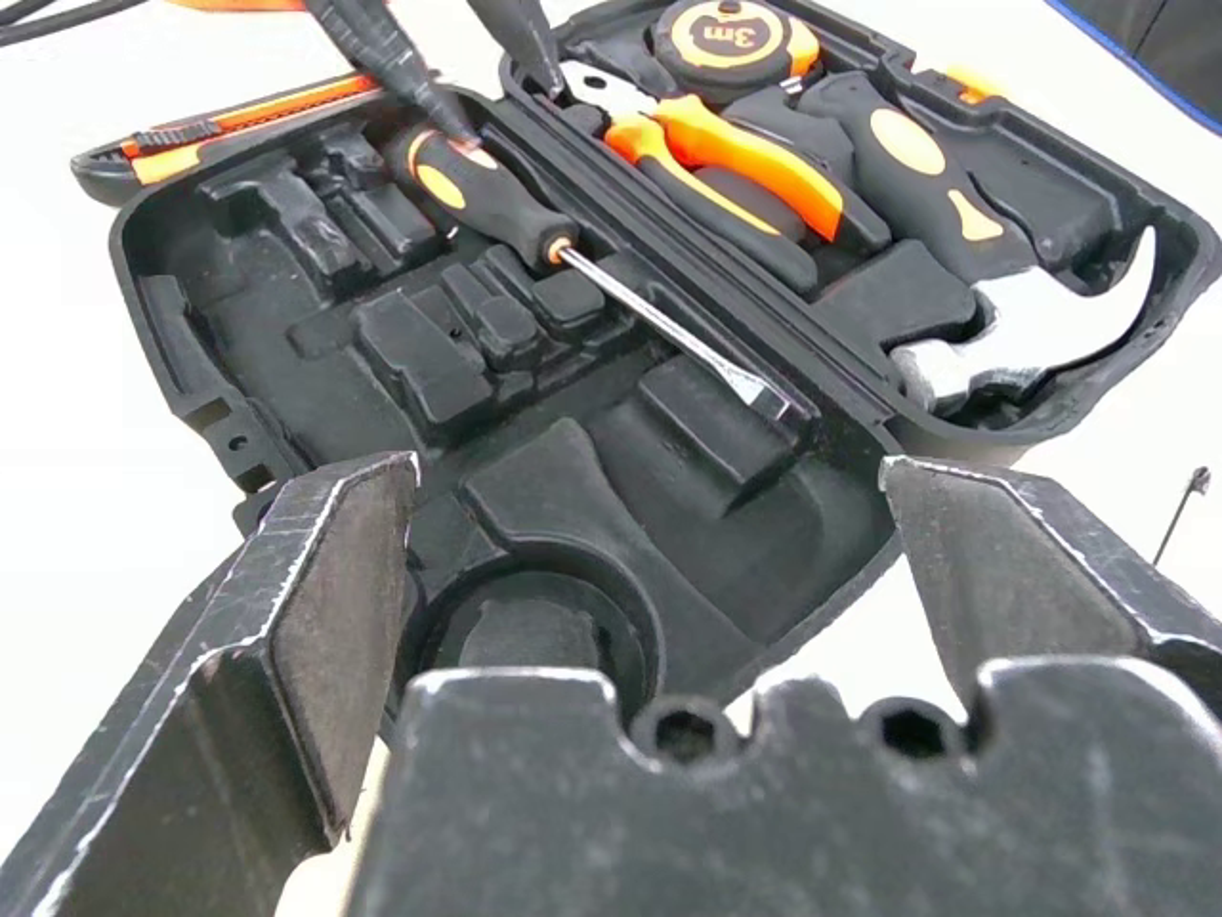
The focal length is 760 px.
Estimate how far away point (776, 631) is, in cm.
17.6
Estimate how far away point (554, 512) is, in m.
0.186
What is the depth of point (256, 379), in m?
0.233
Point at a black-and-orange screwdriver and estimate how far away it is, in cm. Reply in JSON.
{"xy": [464, 180], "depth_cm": 25.8}
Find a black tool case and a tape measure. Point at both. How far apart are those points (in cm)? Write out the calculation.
Black tool case: at (613, 520), depth ≈ 18.4 cm
Tape measure: at (722, 48), depth ≈ 29.6 cm
Difference in the image plane ≈ 18.1 cm
Depth difference = 29.6 - 18.4 = 11.2 cm
Total distance = √(difference in the image plane² + depth difference²) = √(18.1² + 11.2²) = 21.3 cm
